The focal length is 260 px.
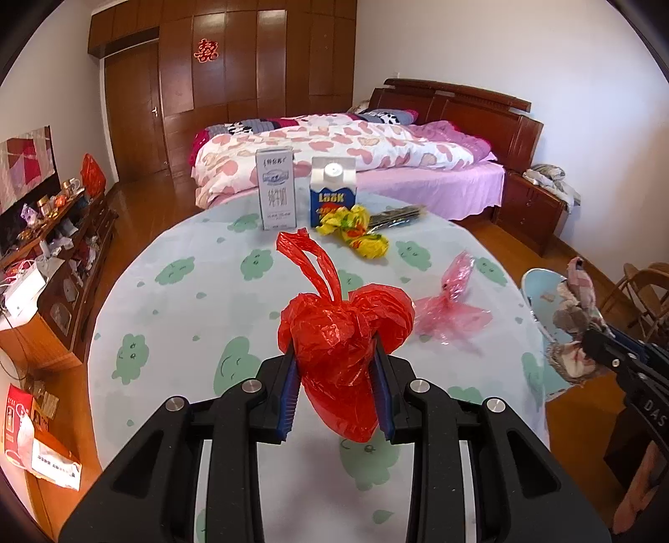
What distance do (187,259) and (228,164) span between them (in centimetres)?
70.1

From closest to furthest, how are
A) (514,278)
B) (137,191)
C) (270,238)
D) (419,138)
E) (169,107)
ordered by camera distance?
(270,238) < (514,278) < (419,138) < (169,107) < (137,191)

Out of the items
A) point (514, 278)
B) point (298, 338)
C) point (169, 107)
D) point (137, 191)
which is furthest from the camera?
point (137, 191)

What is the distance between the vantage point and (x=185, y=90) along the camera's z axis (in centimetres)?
210.0

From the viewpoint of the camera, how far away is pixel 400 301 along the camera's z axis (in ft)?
0.414

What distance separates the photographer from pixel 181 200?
82.54 inches

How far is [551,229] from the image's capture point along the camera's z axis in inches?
52.63

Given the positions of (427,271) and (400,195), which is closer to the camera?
(427,271)

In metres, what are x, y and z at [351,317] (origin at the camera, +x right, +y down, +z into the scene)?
(0.007, 0.017, 0.104)

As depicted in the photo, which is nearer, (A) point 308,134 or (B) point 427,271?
(B) point 427,271

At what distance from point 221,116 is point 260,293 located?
329.7cm

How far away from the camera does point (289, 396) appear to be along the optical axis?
0.259 feet

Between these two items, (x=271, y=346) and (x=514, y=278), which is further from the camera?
(x=514, y=278)

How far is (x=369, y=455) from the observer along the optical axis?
15.6cm

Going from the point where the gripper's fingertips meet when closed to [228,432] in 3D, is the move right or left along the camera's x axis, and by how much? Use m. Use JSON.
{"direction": "left", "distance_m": 0.028}

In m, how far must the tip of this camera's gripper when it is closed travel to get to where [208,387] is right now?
0.149

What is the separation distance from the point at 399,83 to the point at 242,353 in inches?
125.54

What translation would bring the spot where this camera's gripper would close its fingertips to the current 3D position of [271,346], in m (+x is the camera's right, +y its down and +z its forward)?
(-0.062, 0.036, 0.111)

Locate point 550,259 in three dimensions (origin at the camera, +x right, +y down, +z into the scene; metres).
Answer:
(1.651, -0.115, 1.468)

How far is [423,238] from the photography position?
15.24 inches

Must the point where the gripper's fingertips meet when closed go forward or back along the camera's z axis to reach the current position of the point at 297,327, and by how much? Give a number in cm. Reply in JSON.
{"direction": "back", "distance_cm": 2.8}

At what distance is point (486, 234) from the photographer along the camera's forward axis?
5.412 feet

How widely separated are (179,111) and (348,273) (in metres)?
3.333

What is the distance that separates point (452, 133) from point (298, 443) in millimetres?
2123

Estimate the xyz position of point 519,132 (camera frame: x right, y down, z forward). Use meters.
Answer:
(1.435, -1.107, 1.395)

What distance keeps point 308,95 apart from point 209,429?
12.562 feet

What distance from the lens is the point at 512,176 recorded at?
4.916ft
